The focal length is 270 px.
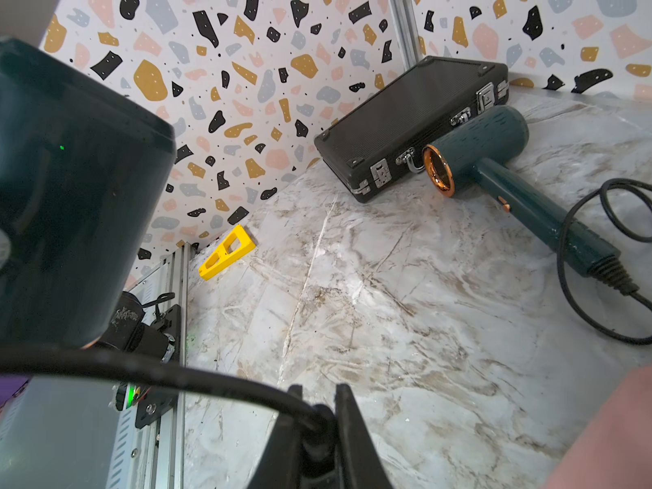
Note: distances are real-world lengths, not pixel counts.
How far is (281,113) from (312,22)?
183 millimetres

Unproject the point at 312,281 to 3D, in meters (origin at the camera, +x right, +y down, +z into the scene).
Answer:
(-0.022, 0.053, 0.426)

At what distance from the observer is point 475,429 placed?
0.24 metres

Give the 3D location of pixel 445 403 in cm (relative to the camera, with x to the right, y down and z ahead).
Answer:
(10.9, 13.6, 25.6)

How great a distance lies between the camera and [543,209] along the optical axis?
0.945 feet

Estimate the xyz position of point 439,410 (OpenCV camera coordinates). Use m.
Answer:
(0.104, 0.141, 0.255)

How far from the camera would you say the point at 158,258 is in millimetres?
712

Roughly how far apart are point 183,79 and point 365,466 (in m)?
0.68

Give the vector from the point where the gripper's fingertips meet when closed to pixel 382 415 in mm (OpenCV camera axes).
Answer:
(56, 107, 178)

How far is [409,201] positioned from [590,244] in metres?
0.22

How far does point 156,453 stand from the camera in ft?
1.21

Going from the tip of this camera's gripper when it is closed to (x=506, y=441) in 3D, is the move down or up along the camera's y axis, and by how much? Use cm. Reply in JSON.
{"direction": "down", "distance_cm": 9.6}

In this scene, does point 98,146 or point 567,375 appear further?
point 567,375

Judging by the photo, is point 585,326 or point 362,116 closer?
point 585,326

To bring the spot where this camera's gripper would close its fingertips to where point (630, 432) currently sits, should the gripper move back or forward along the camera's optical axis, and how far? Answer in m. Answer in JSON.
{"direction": "forward", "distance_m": 0.072}

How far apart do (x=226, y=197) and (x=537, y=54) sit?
2.213 feet

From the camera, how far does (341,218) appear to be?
0.49 meters

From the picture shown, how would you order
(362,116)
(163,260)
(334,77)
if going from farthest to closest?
(163,260) → (334,77) → (362,116)

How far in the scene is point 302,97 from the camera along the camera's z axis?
0.65 m

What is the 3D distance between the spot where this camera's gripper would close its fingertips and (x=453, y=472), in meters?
0.21

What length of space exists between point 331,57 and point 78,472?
850 millimetres

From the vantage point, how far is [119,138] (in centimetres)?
10.5

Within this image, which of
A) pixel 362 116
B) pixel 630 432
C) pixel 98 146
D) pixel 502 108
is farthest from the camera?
pixel 362 116

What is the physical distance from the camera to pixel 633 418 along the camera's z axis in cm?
17.0

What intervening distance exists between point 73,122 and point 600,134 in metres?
0.51

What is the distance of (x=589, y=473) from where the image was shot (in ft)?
0.57

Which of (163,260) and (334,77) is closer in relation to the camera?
(334,77)
